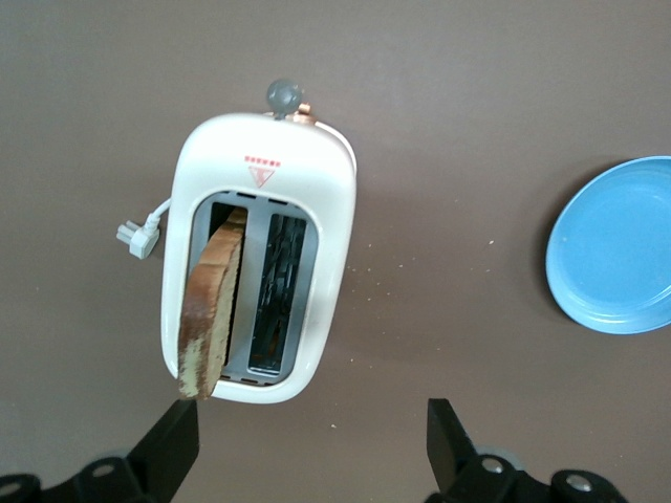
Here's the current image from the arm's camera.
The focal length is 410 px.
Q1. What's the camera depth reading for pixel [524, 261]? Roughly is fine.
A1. 18 inches or so.

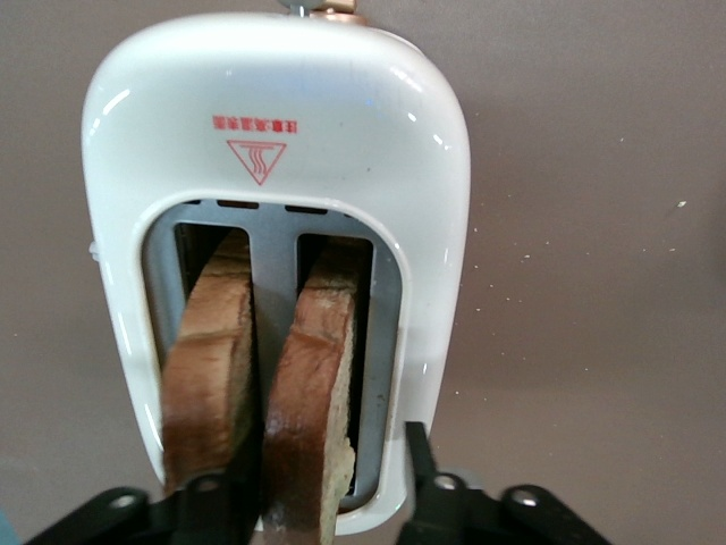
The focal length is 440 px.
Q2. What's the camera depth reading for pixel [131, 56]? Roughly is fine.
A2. 5 inches or so.

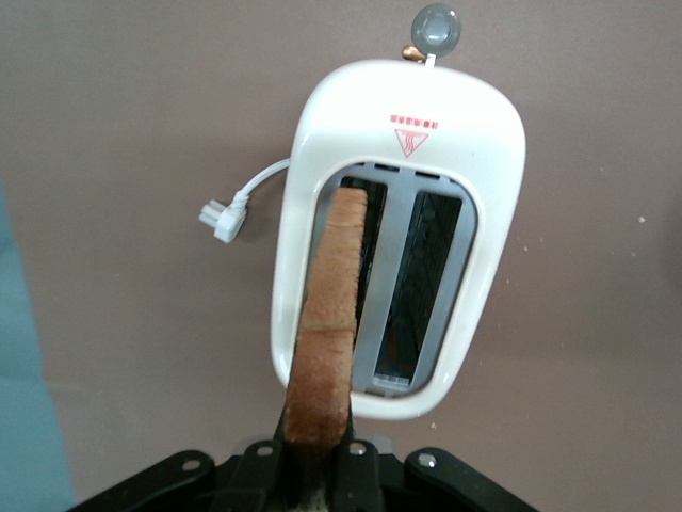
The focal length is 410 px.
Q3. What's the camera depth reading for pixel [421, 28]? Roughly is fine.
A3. 8 inches or so.

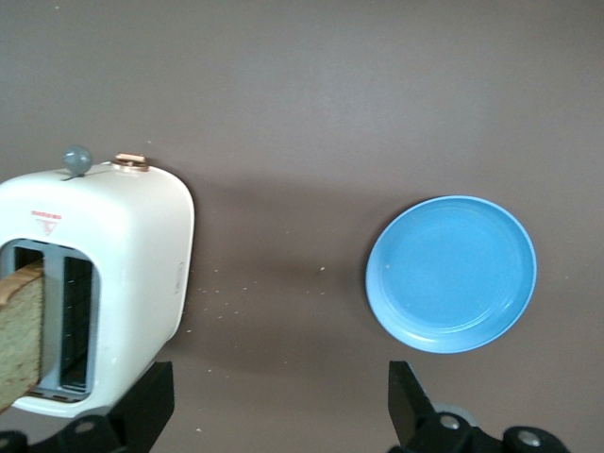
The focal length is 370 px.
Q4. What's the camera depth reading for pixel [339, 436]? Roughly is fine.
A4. 20 inches or so.

